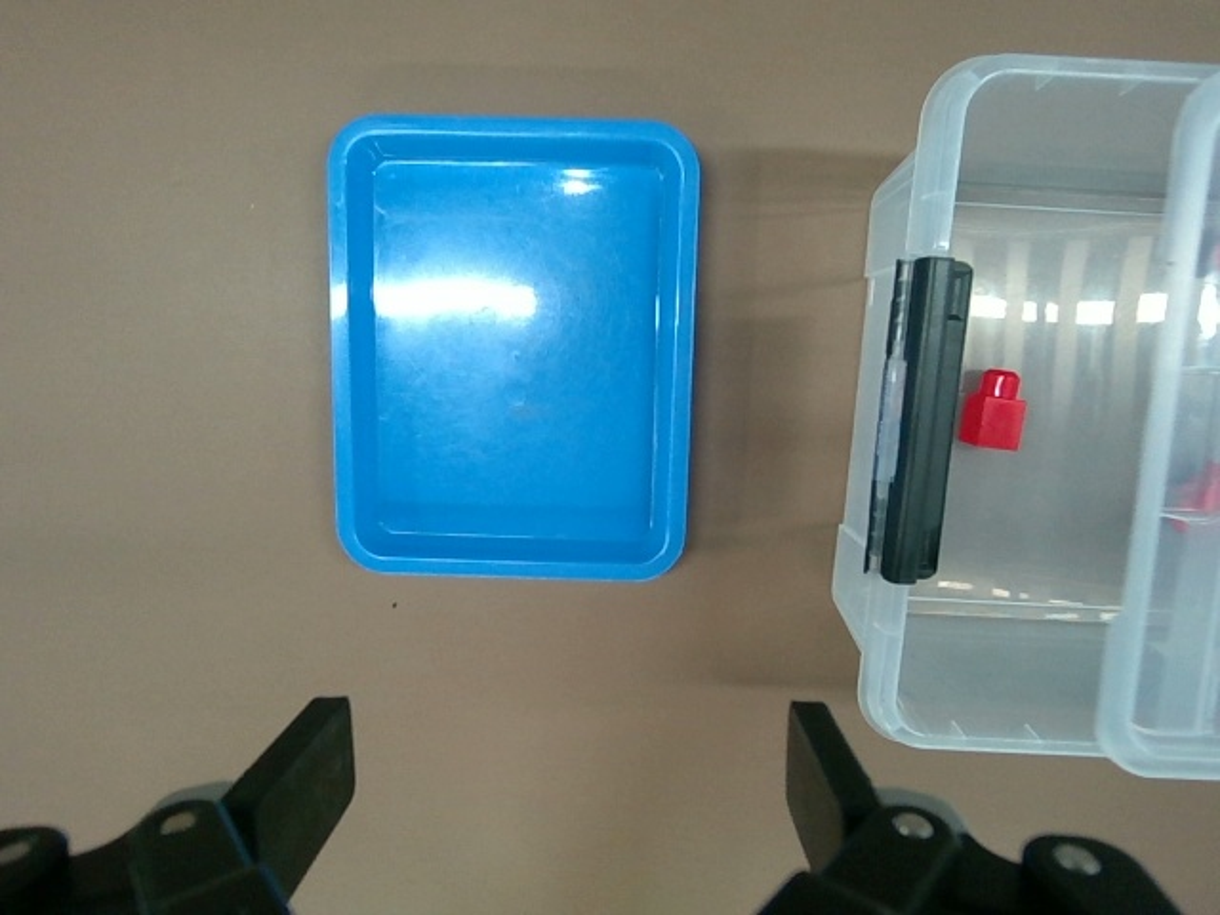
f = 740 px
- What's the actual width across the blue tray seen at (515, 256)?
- Side to side, the width of the blue tray seen at (515, 256) is about 26.1 centimetres.
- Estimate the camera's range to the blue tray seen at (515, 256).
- The blue tray seen at (515, 256) lies at roughly 55.4 centimetres from the camera.
